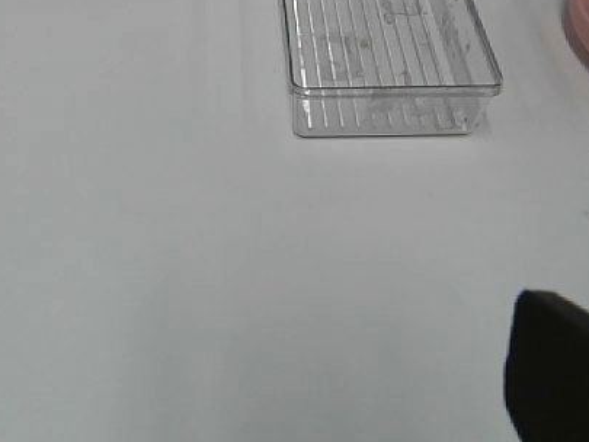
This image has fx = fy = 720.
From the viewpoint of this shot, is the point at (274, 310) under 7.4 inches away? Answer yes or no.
No.

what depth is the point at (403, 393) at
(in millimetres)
Approx. 380 millimetres.

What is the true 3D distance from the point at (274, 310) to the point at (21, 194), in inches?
Approx. 6.8 inches.

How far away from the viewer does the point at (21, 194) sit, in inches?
Approx. 17.0 inches.

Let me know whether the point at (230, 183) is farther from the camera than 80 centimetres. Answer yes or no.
No.

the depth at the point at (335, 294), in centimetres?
Approx. 40.9 centimetres.

